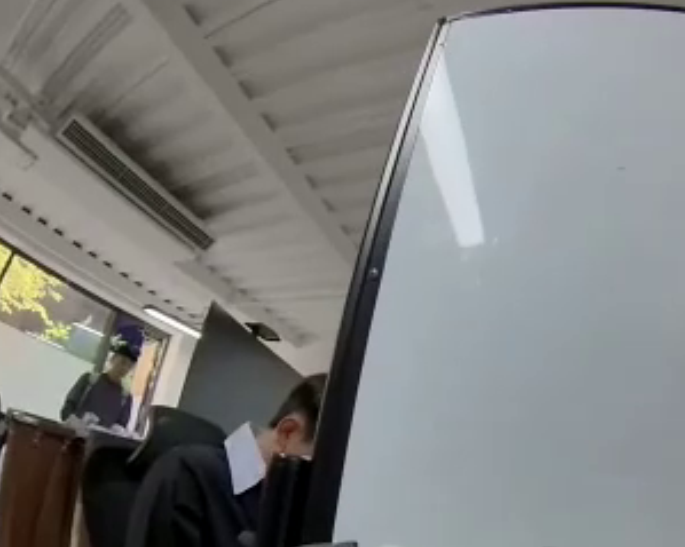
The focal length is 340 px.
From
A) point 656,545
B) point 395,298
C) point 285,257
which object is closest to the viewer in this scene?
point 656,545

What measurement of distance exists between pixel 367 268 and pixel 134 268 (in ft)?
13.74

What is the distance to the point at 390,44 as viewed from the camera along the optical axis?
1678mm

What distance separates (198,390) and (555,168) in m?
1.45

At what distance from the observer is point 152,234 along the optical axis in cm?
296.6

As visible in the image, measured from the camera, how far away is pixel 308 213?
263.2 centimetres

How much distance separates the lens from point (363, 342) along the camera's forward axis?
0.653 feet

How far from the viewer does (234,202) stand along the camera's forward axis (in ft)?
9.32

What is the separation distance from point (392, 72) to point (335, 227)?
1290 mm

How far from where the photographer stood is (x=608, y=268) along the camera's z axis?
0.500ft

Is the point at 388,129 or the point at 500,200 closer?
the point at 500,200

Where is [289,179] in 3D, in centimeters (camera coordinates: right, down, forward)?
(-36.1, -63.2, 245.7)

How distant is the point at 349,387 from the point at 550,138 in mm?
228

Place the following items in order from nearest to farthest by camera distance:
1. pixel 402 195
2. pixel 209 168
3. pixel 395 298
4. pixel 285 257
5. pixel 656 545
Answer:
1. pixel 656 545
2. pixel 395 298
3. pixel 402 195
4. pixel 209 168
5. pixel 285 257

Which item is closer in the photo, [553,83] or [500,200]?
[500,200]

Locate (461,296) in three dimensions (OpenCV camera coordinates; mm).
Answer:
(65, 11, 186)

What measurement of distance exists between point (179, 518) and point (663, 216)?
2.297 feet

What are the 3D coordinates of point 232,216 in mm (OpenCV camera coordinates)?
(-896, -476, 2974)

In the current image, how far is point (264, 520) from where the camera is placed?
0.15 m

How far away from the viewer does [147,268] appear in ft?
11.96

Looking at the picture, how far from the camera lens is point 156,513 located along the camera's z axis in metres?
0.46

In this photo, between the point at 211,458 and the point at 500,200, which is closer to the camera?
the point at 500,200

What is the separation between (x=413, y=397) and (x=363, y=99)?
2.08 m
